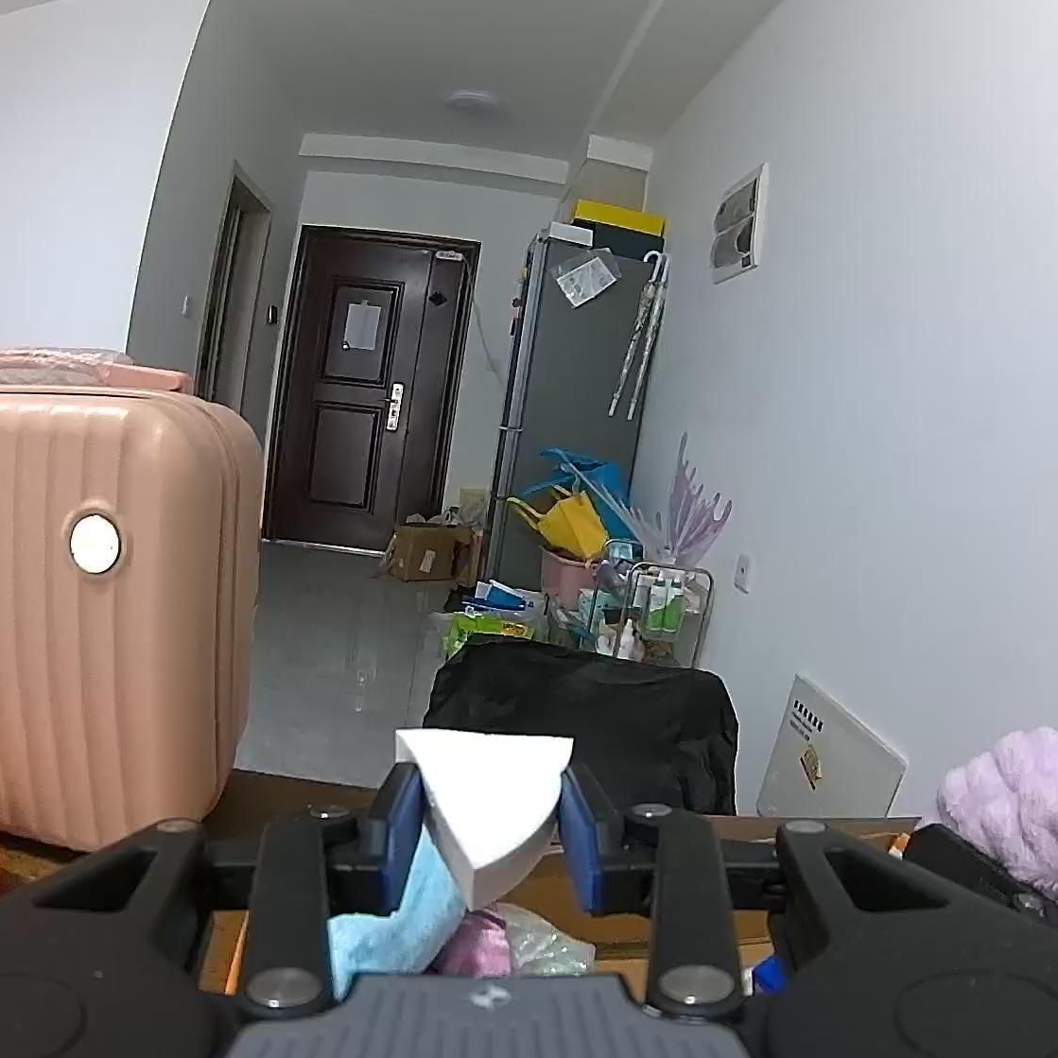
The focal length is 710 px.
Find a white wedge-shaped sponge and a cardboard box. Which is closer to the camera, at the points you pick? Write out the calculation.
White wedge-shaped sponge: pixel (490, 789), depth ≈ 14.1 cm
Cardboard box: pixel (422, 554), depth ≈ 411.3 cm
Comparison: 14.1 < 411.3
Closer to the camera: white wedge-shaped sponge
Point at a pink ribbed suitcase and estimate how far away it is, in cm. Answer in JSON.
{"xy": [12, 584], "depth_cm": 26.5}
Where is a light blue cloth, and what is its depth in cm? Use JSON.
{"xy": [401, 943], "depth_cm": 19.4}
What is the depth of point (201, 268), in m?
2.713
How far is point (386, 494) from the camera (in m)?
4.601
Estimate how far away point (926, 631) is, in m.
1.016
